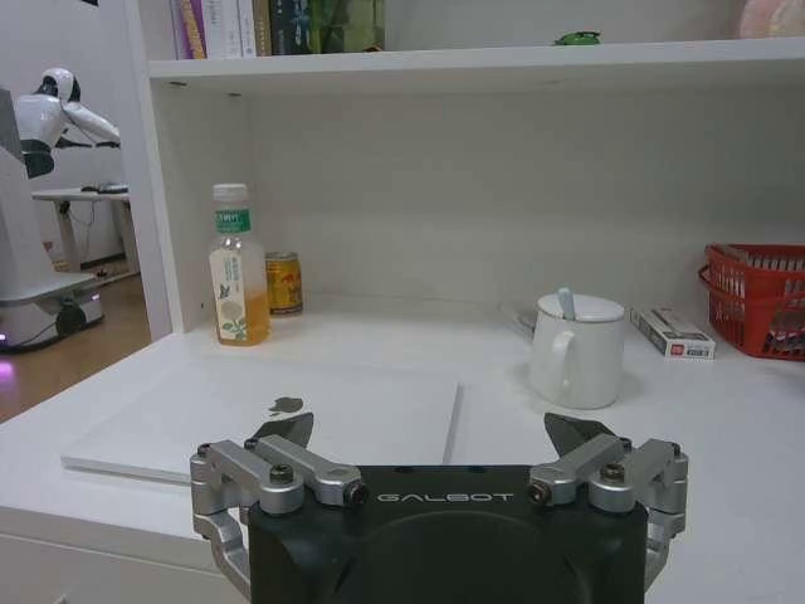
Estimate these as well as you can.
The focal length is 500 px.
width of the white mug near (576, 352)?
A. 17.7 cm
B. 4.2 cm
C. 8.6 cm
C
